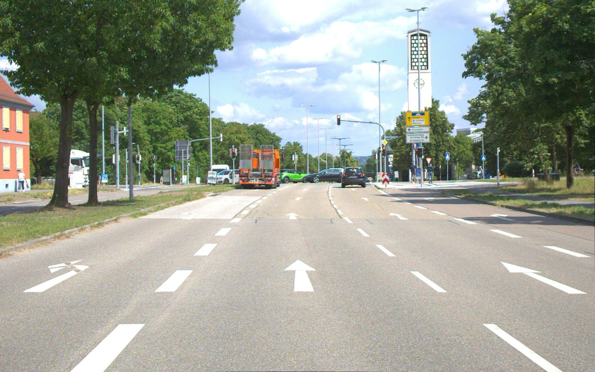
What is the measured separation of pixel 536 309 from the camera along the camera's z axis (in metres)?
12.0

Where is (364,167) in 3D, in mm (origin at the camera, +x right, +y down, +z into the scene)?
(5022, -1090, 77193)

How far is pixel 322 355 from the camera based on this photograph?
866 centimetres

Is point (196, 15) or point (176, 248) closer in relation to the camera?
point (176, 248)

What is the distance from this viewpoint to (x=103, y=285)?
1400 centimetres

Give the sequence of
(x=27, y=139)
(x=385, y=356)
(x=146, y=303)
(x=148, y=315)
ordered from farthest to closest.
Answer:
(x=27, y=139), (x=146, y=303), (x=148, y=315), (x=385, y=356)

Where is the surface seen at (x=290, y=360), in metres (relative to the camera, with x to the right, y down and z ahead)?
(-0.04, 1.41, 8.42)

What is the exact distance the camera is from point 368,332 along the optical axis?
1001cm

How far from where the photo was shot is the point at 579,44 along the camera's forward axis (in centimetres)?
4679

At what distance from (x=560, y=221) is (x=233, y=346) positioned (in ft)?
82.3

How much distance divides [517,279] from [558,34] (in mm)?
33377

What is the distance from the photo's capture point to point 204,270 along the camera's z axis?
53.3ft

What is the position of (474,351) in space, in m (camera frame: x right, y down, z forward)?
(1.53, 1.44, 9.08)

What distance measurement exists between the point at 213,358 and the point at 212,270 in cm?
768

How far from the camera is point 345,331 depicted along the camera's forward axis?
9992 mm

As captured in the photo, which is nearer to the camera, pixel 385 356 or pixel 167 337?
pixel 385 356

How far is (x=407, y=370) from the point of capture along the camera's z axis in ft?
26.6

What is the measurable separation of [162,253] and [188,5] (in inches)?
752

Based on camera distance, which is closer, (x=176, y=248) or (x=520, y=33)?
(x=176, y=248)

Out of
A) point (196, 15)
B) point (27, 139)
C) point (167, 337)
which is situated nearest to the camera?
point (167, 337)

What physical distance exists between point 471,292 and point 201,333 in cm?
483

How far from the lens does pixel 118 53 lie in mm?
35789

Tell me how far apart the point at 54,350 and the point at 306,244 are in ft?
43.7
